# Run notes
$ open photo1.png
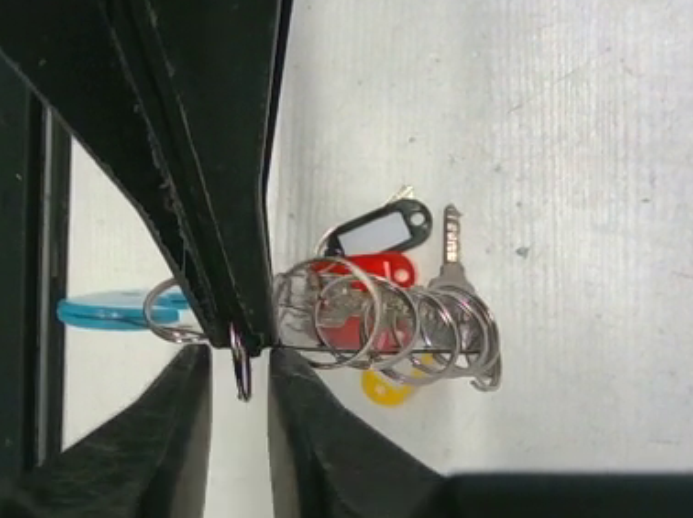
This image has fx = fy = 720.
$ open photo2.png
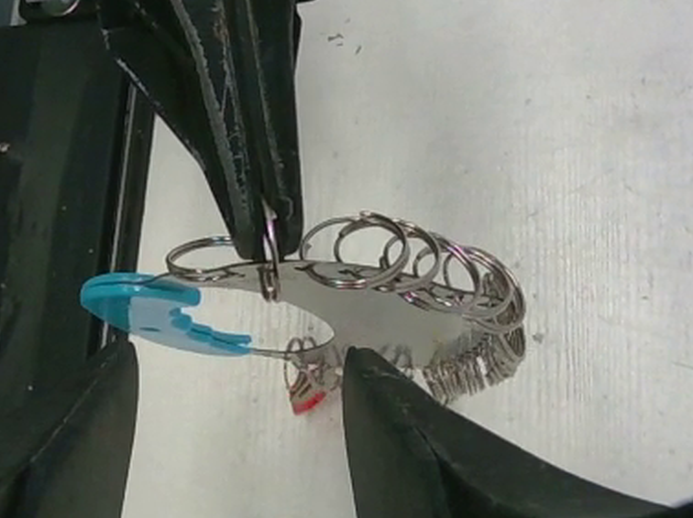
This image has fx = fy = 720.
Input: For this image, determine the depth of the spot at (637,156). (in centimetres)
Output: roughly 37.7 cm
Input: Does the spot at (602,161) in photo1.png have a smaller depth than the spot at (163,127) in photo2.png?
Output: yes
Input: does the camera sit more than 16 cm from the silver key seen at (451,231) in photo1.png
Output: yes
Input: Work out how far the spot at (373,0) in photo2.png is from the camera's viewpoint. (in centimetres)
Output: roughly 42.0 cm
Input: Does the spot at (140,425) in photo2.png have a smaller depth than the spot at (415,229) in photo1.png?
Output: no
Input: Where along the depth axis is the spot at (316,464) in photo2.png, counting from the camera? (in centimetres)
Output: roughly 37.3 cm
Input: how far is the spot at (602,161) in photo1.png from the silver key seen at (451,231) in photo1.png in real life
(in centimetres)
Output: roughly 6.7 cm
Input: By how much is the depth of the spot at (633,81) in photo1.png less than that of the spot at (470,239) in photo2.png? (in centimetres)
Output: 6.5 cm
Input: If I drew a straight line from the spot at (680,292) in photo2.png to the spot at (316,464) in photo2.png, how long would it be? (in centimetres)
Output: roughly 19.5 cm
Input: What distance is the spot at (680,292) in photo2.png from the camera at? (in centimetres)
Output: roughly 36.1 cm
